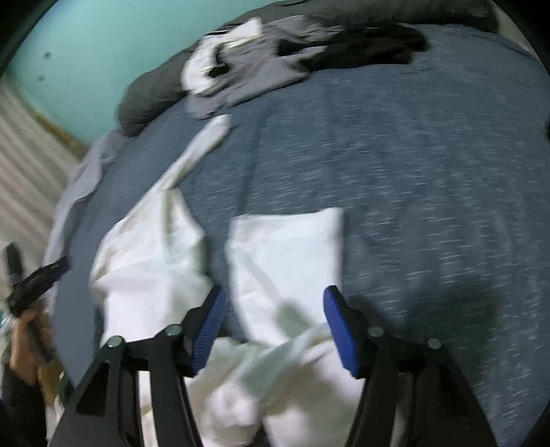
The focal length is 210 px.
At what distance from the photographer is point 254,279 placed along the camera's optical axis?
0.171 meters

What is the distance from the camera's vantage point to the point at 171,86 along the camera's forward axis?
623mm

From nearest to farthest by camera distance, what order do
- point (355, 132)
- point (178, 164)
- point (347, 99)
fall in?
point (355, 132), point (347, 99), point (178, 164)

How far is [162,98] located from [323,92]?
761 millimetres

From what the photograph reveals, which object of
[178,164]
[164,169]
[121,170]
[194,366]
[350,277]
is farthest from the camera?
[121,170]

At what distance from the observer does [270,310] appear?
6.00 inches

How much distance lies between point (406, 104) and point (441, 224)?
0.560 feet

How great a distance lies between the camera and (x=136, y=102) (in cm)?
66.5

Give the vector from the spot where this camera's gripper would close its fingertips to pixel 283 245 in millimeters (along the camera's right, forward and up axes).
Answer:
(6, 44, 28)

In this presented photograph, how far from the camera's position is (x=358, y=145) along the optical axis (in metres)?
0.194

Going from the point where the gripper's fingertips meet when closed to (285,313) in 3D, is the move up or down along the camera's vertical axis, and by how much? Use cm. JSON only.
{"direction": "down", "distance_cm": 2.1}

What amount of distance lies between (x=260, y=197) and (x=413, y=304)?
175 millimetres

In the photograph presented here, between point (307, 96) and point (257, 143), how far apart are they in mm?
121

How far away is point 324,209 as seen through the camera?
0.168 meters

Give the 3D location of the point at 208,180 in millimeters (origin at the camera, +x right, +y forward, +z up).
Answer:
(-94, 286, 79)

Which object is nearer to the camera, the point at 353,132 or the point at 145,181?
the point at 353,132

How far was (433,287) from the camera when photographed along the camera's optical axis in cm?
11.2

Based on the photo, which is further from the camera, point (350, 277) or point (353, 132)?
point (353, 132)

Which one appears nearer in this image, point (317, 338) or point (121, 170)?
point (317, 338)

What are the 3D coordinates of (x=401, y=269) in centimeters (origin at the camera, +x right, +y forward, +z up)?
(9.1, 13.0, -2.5)

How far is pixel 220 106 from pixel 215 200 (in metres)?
0.323

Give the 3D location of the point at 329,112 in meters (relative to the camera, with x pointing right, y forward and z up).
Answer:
(0.073, 0.239, 0.161)

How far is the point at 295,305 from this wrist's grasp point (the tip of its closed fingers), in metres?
0.027

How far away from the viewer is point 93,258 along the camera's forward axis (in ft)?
1.368

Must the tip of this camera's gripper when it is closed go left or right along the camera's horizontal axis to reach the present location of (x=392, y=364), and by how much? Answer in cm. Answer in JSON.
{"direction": "right", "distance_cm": 3.9}

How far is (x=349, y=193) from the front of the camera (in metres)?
0.176

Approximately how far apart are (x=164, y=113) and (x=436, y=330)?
1.019 metres
